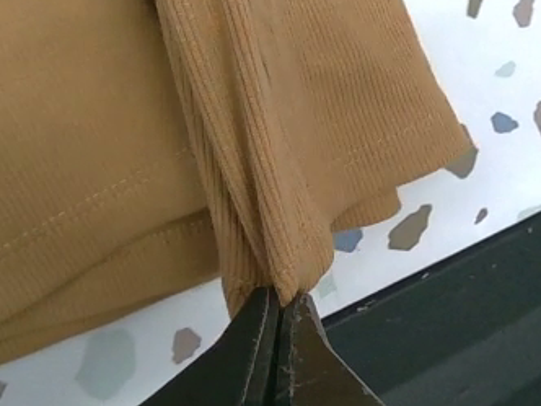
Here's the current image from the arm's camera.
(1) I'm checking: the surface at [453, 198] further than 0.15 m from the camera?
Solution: Yes.
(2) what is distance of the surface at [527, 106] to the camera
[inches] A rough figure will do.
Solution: About 9 in.
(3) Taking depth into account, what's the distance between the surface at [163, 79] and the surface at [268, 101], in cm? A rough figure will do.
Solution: About 3 cm.
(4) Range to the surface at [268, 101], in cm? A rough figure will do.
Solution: About 15 cm.
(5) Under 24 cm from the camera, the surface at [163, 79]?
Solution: Yes.
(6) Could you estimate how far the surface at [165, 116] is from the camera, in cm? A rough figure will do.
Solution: About 16 cm.
